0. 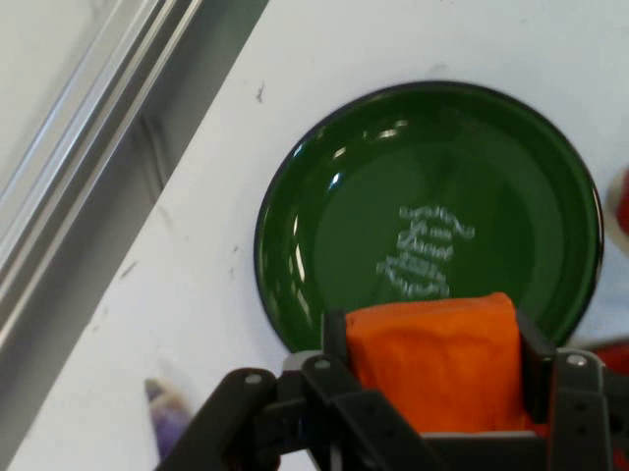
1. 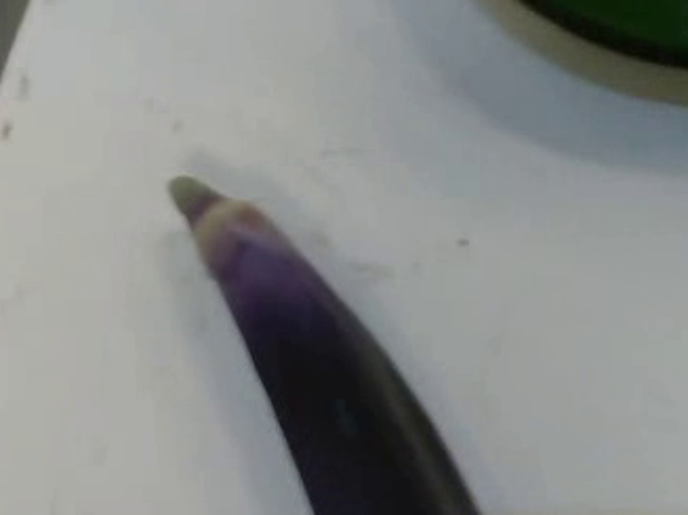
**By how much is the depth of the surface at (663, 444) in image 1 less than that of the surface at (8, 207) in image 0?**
236 millimetres

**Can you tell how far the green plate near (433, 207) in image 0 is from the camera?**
416 millimetres

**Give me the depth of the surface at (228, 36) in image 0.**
683 millimetres

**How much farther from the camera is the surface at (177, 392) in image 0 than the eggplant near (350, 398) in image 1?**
111 millimetres

